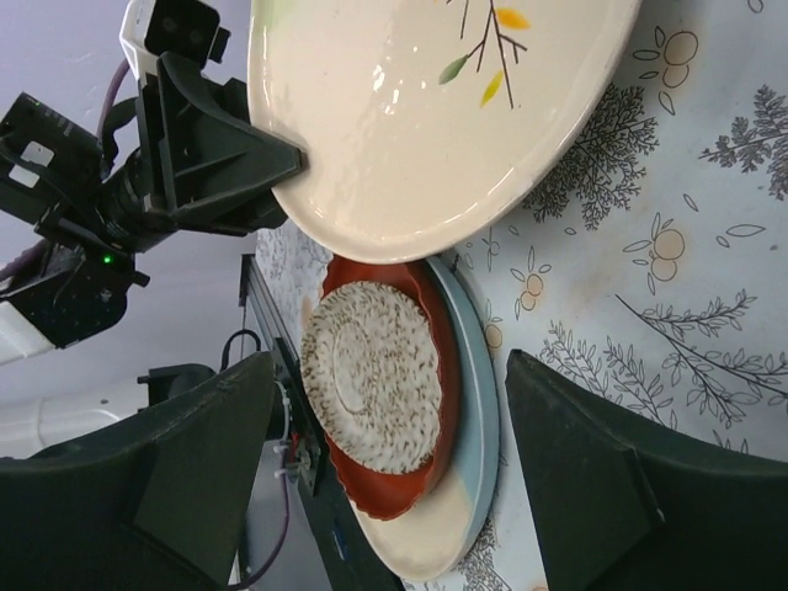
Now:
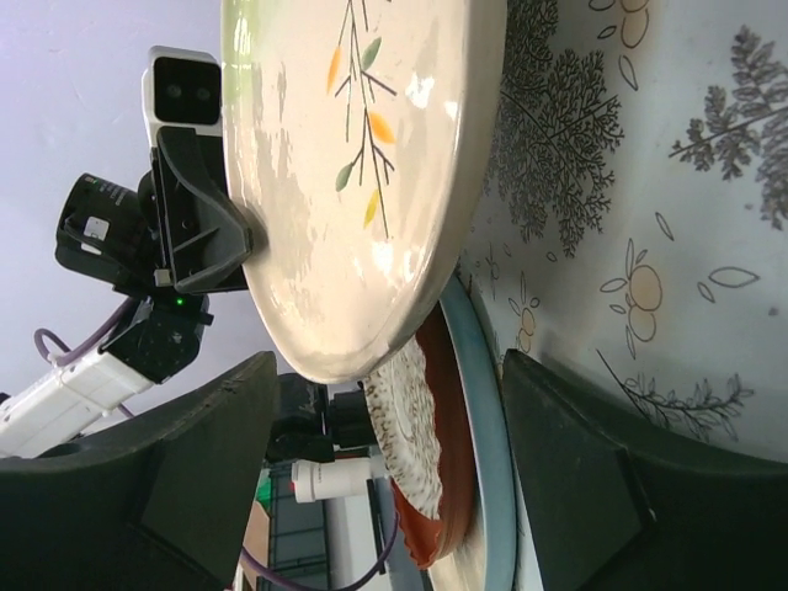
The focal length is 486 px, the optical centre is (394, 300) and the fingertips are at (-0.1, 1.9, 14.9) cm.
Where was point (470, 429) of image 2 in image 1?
[468, 373]
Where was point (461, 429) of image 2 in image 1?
[451, 379]
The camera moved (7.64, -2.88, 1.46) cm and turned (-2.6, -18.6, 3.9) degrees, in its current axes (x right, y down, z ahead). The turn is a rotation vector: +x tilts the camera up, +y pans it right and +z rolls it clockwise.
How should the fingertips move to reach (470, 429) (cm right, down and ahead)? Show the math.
In image 1: (468, 373)
Lens distortion: small
Without the rotation = (468, 373) rotated by (2.6, 18.6, -3.9) degrees = (648, 346)
Parallax in x = 648 - 470 = 178 px
Pixels from centre = 648 - 394 = 254 px
Depth = (focal length * move right - pixels from centre * move ahead) / parallax = (486 * 7.64 - 254 * 1.46) / 178 = (3713.04 - 370.84) / 178 = 3342.2 / 178 = 18.8 cm
Right of the camera = (x - centre x) * depth / focal length = (470 - 394) * 18.8 / 486 = 2.9 cm
Down from the camera = (y - centre y) * depth / focal length = (429 - 300) * 18.8 / 486 = 5.0 cm
From the fingertips = (right, down, depth) - fingertips = (2.9, 5.0, 18.8) - (-0.1, 1.9, 14.9) = (3.0, 3.1, 3.9) cm
Would the fingertips close on that exact spot? no
